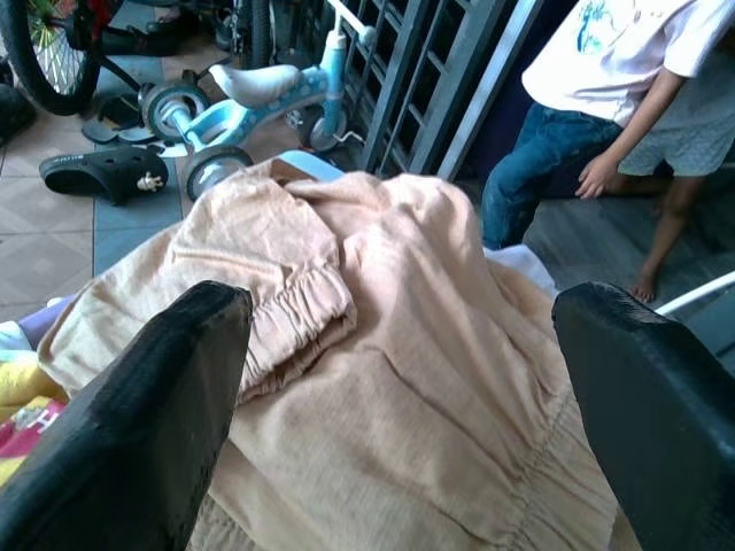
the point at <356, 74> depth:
1319 millimeters.
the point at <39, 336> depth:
245 millimeters.
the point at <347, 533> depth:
132 millimeters.
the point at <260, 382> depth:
154 millimeters.
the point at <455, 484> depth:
140 millimeters.
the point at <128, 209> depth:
1101 millimeters.
